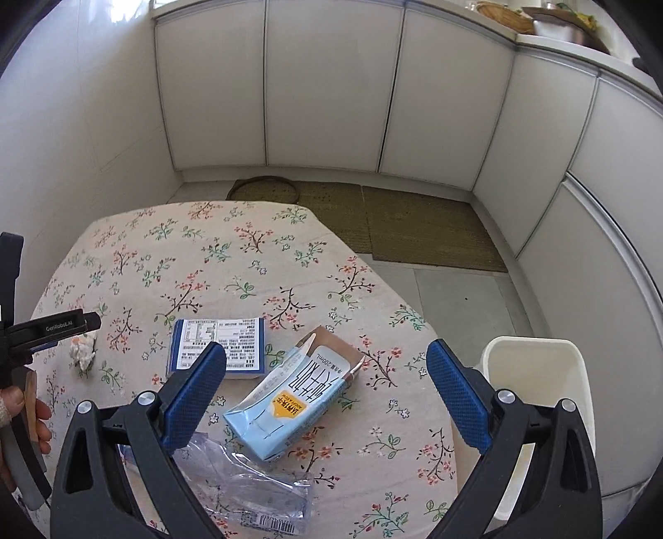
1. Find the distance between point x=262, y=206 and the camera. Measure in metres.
Approx. 0.373 metres
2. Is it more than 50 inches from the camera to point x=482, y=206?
No
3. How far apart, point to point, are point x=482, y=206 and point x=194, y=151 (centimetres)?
Approx. 110.6 centimetres
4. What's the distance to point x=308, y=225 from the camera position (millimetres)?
Approx. 357 millimetres
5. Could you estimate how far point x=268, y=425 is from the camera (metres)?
Approx. 0.161 metres
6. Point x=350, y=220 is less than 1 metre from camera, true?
Yes
